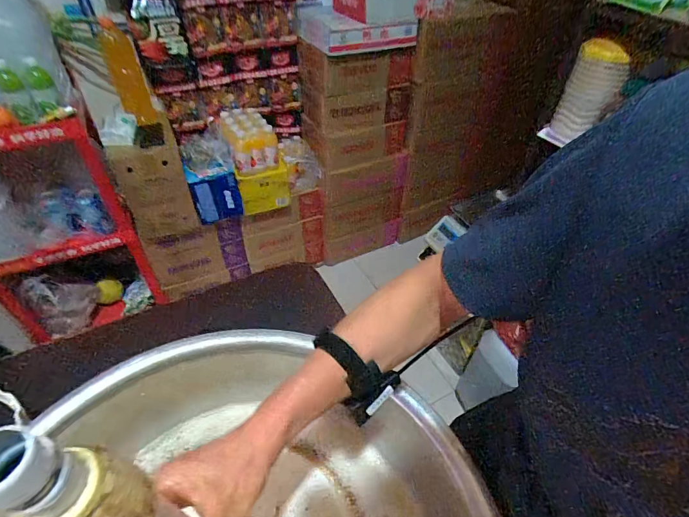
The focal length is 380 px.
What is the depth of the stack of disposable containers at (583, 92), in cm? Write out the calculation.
Endpoints: (614, 41), (561, 147)
Real size ≈ 31.4 cm
Size in the image = √((614 − 561)² + (147 − 41)²) = 119 px
Depth = focal length × real size / size in the image = 380 × 31.4 / 119 = 100.3 cm
